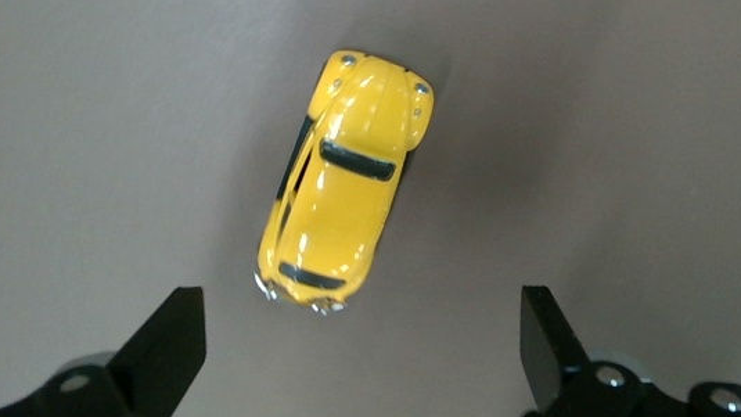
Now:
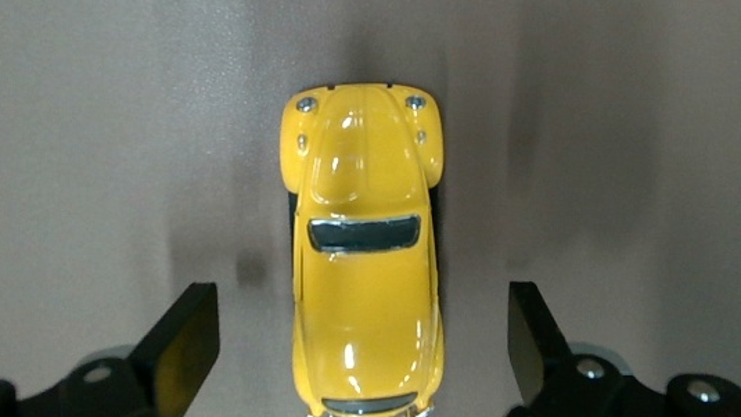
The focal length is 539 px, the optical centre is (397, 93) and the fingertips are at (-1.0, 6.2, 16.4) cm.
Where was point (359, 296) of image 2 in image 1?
[335, 200]
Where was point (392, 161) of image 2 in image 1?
[392, 122]
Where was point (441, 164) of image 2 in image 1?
[421, 137]
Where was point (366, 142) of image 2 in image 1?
[380, 102]
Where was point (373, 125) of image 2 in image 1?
[388, 92]
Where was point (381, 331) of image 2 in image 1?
[336, 230]
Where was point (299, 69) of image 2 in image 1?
[348, 34]
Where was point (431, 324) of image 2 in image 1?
[371, 245]
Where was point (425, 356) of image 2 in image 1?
[357, 267]
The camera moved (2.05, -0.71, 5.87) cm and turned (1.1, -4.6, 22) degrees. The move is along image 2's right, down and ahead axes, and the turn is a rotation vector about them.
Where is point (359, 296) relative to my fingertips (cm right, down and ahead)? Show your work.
Match in image 1: (335, 200)
Lens distortion: small
With the camera's turn undone = (335, 200) rotated by (-1.1, 4.6, -22) degrees = (424, 218)
Disparity in y = 218 - 296 = -78 px
Pixels from centre = 218 - 93 = 125 px
Depth = (focal length · move down - pixels from centre · move ahead) / disparity = (539 · (-0.71) - 125 · 5.87) / (-78) = (-382.69 - 733.75) / (-78) = -1116.44 / (-78) = 14.3 cm
Right of the camera = (x - centre x) · depth / focal length = (359 - 397) · 14.3 / 539 = -1.0 cm
Down from the camera = (y - centre y) · depth / focal length = (296 - 93) · 14.3 / 539 = 5.4 cm
Offset = (right, down, depth) - fingertips = (-1.0, 5.4, 14.3) - (-1.0, 6.2, 16.4) = (0.0, -0.8, -2.1) cm
Between the fingers? yes
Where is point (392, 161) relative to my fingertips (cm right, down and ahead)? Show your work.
Match in image 1: (392, 122)
Lens distortion: small
With the camera's turn undone = (392, 122) rotated by (-1.1, 4.6, -22) degrees = (448, 124)
Disparity in x = 448 - 392 = 56 px
Pixels from centre = 448 - 397 = 51 px
Depth = (focal length · move right - pixels from centre · move ahead) / disparity = (539 · 2.05 - 51 · 5.87) / 56 = (1104.95 - 299.37) / 56 = 805.58 / 56 = 14.4 cm
Right of the camera = (x - centre x) · depth / focal length = (392 - 397) · 14.4 / 539 = -0.1 cm
Down from the camera = (y - centre y) · depth / focal length = (161 - 93) · 14.4 / 539 = 1.8 cm
Offset = (right, down, depth) - fingertips = (-0.1, 1.8, 14.4) - (-1.0, 6.2, 16.4) = (0.9, -4.4, -2.0) cm
Between the fingers? no
